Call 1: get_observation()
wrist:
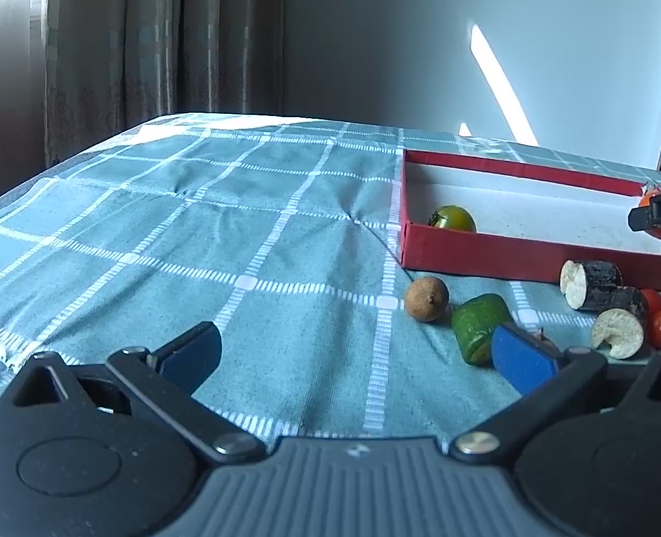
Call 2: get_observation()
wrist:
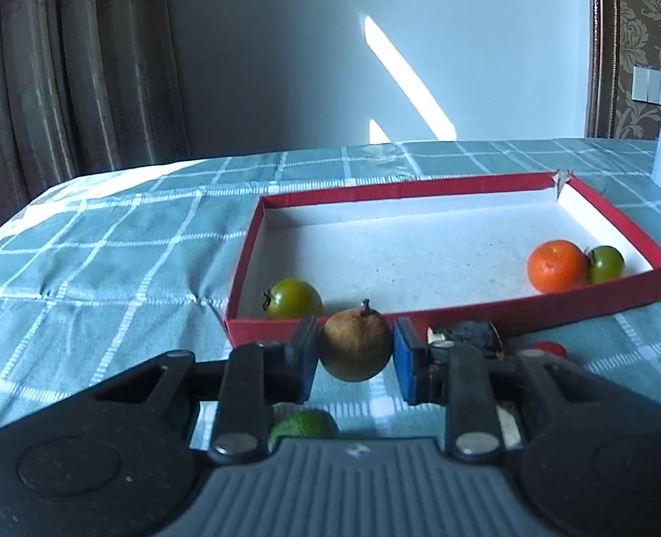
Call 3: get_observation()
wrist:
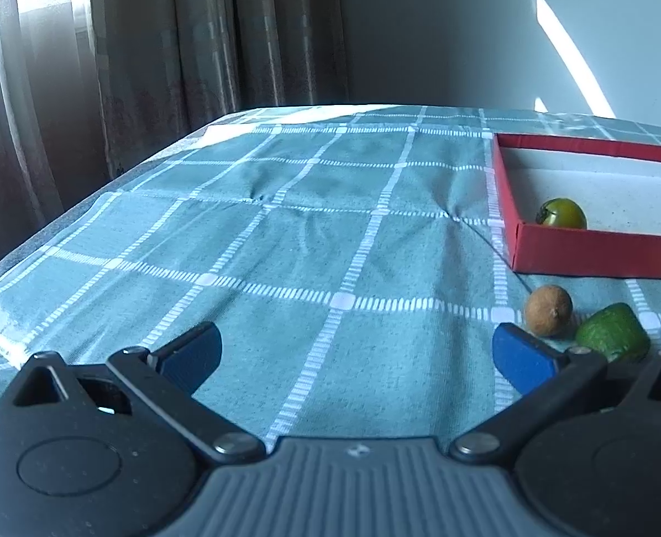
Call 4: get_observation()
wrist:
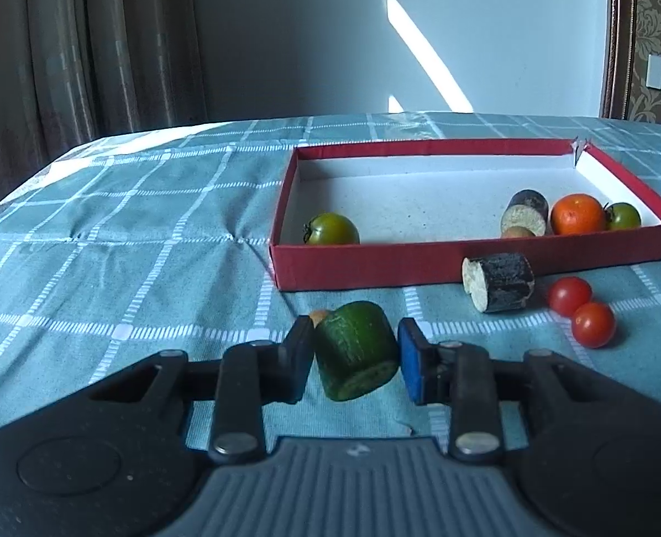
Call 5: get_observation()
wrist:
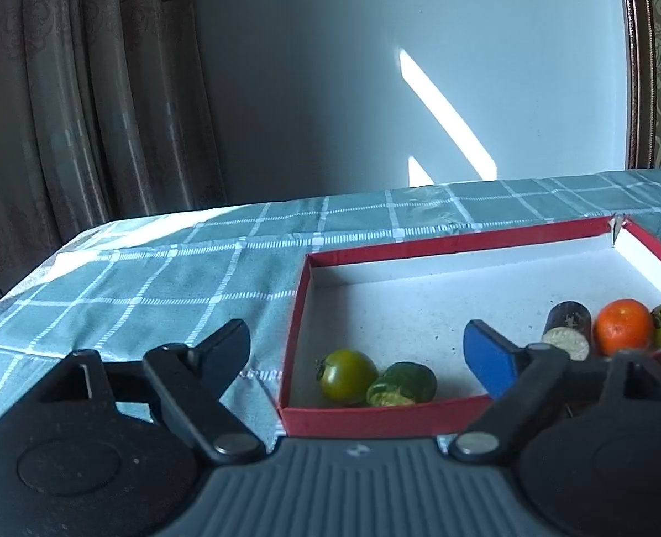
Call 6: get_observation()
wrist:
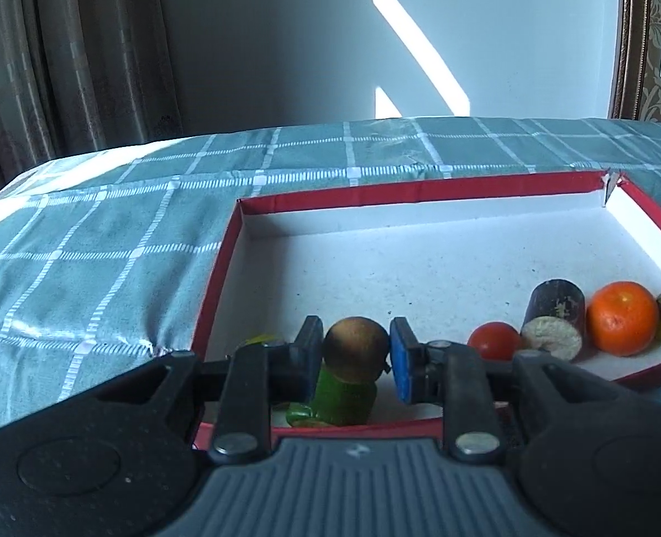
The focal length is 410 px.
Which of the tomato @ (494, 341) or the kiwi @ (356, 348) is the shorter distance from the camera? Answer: From the camera's viewpoint, the closer of the tomato @ (494, 341) and the kiwi @ (356, 348) is the kiwi.
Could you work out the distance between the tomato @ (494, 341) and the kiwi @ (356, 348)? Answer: A straight line from the tomato @ (494, 341) to the kiwi @ (356, 348) would be 8.5 cm long.
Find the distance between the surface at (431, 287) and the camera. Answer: From the look of it, the surface at (431, 287) is 25.2 cm from the camera.
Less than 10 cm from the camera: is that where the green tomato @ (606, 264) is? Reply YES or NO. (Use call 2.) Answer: NO
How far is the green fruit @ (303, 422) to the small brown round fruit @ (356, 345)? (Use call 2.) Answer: Going straight from the green fruit @ (303, 422) to the small brown round fruit @ (356, 345) covers 6.3 cm.
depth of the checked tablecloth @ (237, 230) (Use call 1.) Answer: The camera's distance to the checked tablecloth @ (237, 230) comes out to 31.4 cm.
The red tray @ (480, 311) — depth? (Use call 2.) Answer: Along the camera's viewing axis, the red tray @ (480, 311) is 22.1 cm out.
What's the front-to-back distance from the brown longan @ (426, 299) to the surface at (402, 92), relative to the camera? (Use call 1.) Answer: The depth gap between the brown longan @ (426, 299) and the farther surface at (402, 92) is 92.6 cm.
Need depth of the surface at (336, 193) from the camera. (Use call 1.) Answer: From where the picture was taken, the surface at (336, 193) is about 38.2 cm away.
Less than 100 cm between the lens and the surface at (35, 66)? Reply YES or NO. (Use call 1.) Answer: YES
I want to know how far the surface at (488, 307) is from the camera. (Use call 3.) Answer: The distance between the lens and the surface at (488, 307) is 21.4 cm.
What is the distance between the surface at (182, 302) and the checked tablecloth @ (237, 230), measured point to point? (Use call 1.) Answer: Straight-line distance, the surface at (182, 302) to the checked tablecloth @ (237, 230): 9.6 cm.
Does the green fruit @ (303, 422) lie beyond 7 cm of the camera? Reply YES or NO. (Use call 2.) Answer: YES
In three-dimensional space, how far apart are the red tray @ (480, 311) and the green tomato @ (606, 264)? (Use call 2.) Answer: The vector from the red tray @ (480, 311) to the green tomato @ (606, 264) has a length of 11.9 cm.
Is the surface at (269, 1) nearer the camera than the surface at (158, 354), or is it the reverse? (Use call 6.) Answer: Looking at the surface at (269, 1) and the surface at (158, 354), what sits nearer the lens is the surface at (158, 354).
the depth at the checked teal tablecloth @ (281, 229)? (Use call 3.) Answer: The distance between the lens and the checked teal tablecloth @ (281, 229) is 30.5 cm.
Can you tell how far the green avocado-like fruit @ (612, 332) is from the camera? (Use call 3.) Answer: Seen from the camera, the green avocado-like fruit @ (612, 332) lies at a depth of 15.0 cm.
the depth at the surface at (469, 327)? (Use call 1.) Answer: The z-distance from the camera to the surface at (469, 327) is 19.7 cm.
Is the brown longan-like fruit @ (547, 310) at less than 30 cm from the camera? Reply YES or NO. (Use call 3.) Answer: YES
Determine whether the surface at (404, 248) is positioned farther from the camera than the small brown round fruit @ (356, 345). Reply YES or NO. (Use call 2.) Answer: YES
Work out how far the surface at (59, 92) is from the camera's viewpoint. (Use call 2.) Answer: The range from the camera to the surface at (59, 92) is 74.9 cm.
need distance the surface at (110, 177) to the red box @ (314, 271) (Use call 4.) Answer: The distance of the surface at (110, 177) from the red box @ (314, 271) is about 35.7 cm.
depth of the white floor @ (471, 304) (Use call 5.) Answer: Seen from the camera, the white floor @ (471, 304) lies at a depth of 31.7 cm.
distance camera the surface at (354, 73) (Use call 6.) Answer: Measured from the camera, the surface at (354, 73) is 97.5 cm away.
